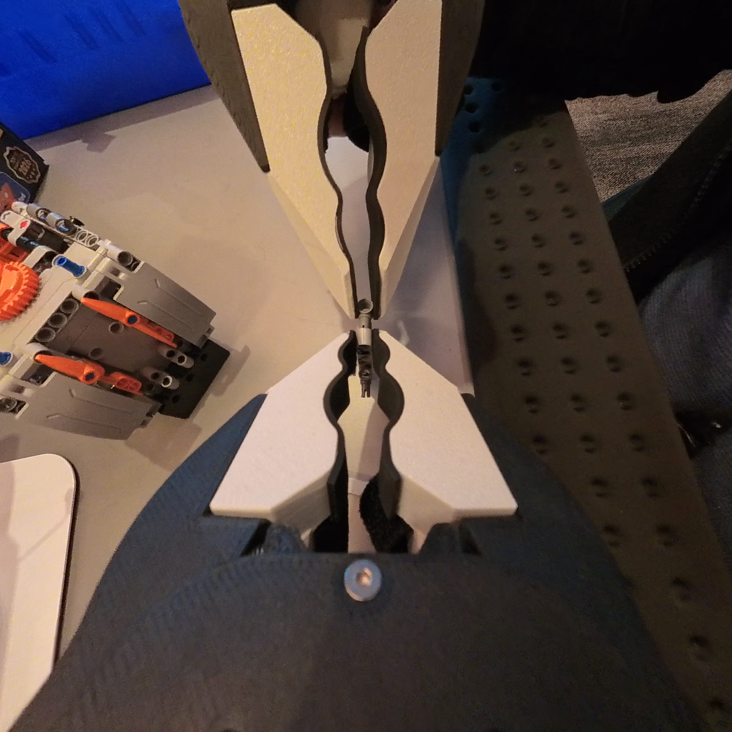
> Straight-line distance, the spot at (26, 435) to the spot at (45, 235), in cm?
16.2 centimeters
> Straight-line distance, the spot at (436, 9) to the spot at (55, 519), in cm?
33.3 centimeters
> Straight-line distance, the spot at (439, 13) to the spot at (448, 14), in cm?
0.3 centimeters
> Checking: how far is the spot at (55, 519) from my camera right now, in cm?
20.6 centimeters
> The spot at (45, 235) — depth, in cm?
16.9 centimeters
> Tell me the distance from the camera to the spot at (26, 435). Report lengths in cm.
23.3 centimeters
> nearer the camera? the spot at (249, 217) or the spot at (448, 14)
the spot at (448, 14)
